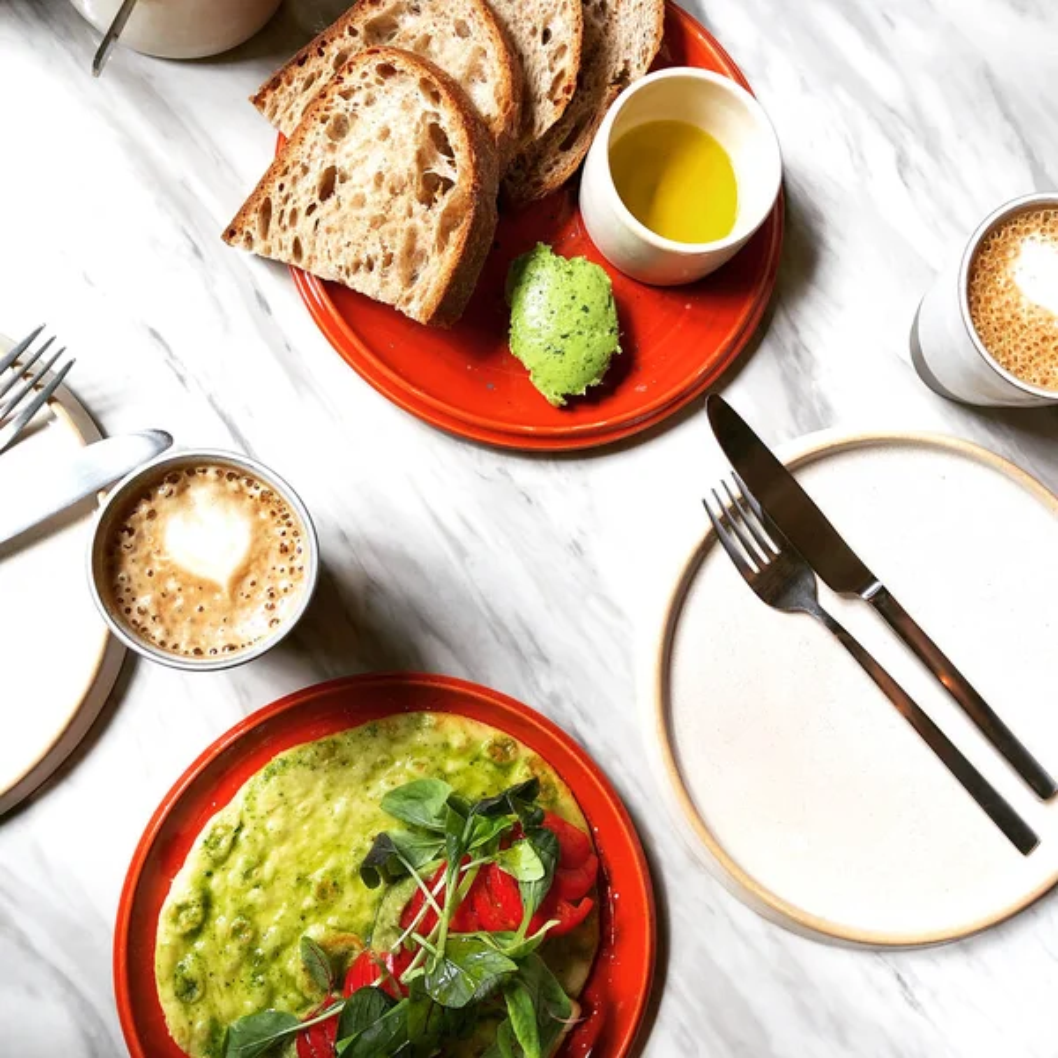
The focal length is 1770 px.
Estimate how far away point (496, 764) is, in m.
0.692
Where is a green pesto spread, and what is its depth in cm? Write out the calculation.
Position in the image: (561, 321)
Edges: (545, 245), (577, 394)
Span in pixels = √((577 - 545)² + (394 - 245)²) = 152 px
Real span ≈ 5.9 cm
Depth = focal length × real span / span in pixels = 1770 × 5.9 / 152 = 68.7 cm
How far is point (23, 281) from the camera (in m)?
0.705
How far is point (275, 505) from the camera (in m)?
0.639
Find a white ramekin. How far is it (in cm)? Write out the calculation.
Position in the image: (725, 129)
Edges: (623, 270), (734, 81)
Span in pixels = √((734 - 623)² + (270 - 81)²) = 219 px
Real span ≈ 8.5 cm
Depth = focal length × real span / span in pixels = 1770 × 8.5 / 219 = 68.7 cm
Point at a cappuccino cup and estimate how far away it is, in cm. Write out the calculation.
Position in the image: (203, 559)
Edges: (89, 577), (316, 540)
Span in pixels = √((316 - 89)² + (577 - 540)²) = 230 px
Real span ≈ 8.2 cm
Depth = focal length × real span / span in pixels = 1770 × 8.2 / 230 = 63.1 cm
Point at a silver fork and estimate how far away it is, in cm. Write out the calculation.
Position in the image: (801, 598)
Edges: (713, 489), (1034, 845)
Span in pixels = √((1034 - 713)² + (845 - 489)²) = 479 px
Real span ≈ 19.0 cm
Depth = focal length × real span / span in pixels = 1770 × 19.0 / 479 = 70.2 cm
